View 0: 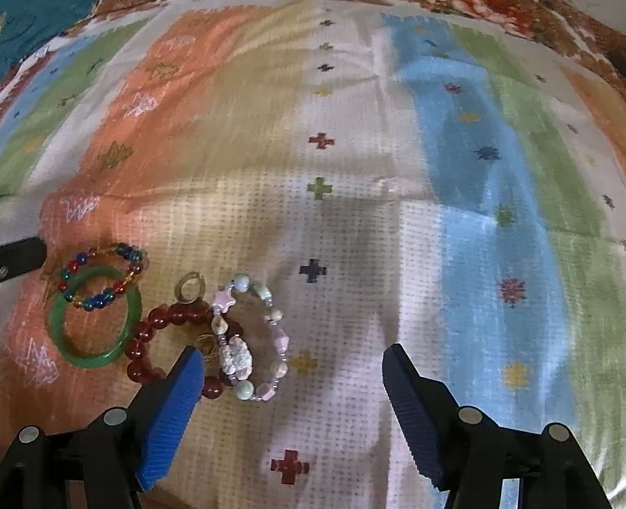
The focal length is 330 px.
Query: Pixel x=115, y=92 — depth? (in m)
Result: 0.287
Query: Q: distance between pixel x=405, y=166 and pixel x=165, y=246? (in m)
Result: 0.182
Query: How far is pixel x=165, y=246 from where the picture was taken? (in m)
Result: 0.204
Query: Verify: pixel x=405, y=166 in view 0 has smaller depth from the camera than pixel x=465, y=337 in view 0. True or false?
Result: False
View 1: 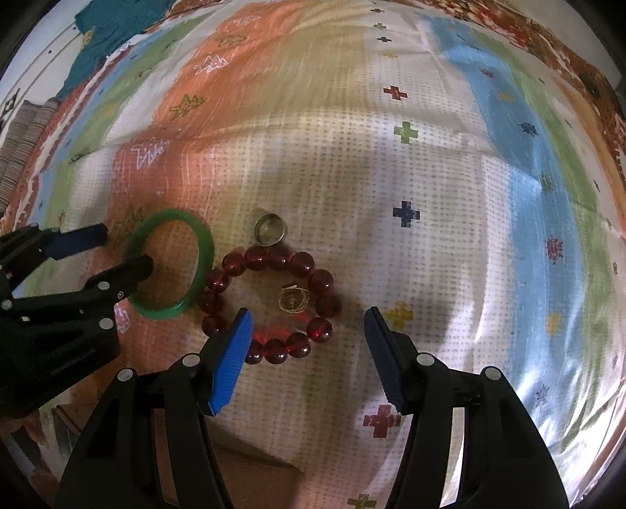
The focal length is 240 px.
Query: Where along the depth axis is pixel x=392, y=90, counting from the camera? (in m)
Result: 0.152
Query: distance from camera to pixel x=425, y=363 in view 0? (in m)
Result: 0.173
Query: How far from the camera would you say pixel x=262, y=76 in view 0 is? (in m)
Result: 0.290
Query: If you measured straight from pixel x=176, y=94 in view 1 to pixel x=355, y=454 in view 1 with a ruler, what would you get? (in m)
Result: 0.328
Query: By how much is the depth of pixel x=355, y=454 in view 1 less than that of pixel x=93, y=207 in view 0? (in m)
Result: 0.114
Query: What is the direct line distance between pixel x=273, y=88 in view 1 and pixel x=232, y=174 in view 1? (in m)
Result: 0.088
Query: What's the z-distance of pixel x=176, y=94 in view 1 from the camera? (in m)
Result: 0.176
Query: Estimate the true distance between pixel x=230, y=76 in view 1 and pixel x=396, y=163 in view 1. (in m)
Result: 0.179
